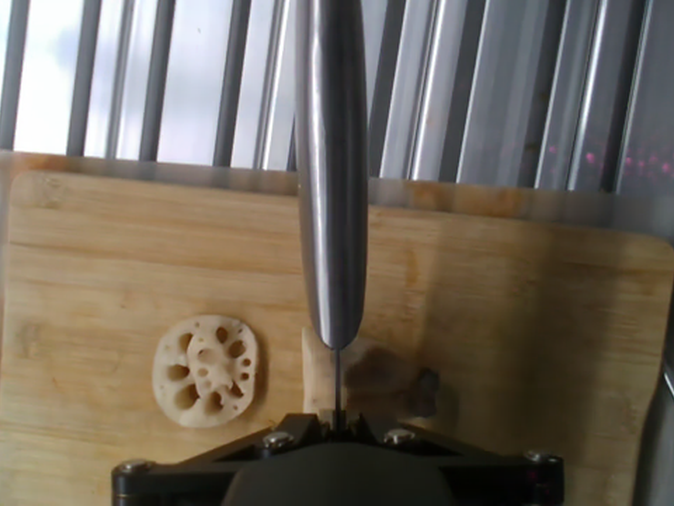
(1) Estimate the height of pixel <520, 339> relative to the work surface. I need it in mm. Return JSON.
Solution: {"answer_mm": 16}
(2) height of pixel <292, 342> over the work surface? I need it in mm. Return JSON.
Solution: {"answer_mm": 17}
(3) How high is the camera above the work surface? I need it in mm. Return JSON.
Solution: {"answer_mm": 333}
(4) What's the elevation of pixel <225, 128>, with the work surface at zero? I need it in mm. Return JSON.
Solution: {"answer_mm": 0}
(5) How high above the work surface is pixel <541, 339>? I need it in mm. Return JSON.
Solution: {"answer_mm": 16}
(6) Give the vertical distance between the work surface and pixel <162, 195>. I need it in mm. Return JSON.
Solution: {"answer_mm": 17}
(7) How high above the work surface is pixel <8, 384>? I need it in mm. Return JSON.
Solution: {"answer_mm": 16}
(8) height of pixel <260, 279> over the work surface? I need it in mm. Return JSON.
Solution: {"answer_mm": 17}
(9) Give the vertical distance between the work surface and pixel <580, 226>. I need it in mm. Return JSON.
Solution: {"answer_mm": 15}
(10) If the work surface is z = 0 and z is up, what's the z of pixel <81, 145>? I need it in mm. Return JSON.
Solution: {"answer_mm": 0}
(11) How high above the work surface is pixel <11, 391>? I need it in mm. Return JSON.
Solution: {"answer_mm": 16}
